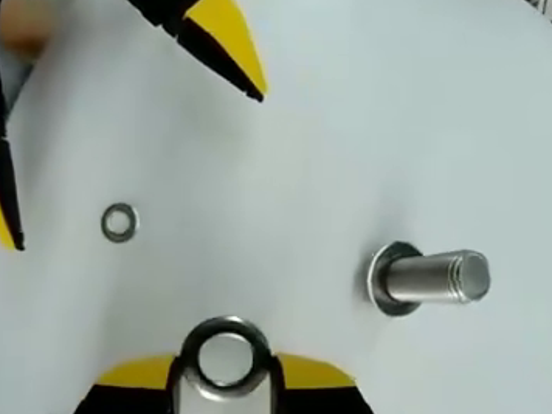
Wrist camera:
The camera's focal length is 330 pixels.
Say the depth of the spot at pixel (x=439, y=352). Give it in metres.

About 0.158 m from the camera.

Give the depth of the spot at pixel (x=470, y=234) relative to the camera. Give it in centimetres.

The camera is 17.6 cm from the spot at pixel (x=470, y=234).

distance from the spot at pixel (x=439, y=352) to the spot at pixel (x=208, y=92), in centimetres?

About 19.4 cm, straight-line.

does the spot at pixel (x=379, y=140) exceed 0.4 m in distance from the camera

no

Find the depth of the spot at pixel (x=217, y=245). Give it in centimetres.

Looks like 15.0 cm.

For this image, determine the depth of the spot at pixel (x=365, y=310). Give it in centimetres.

Somewhere near 15.6 cm.

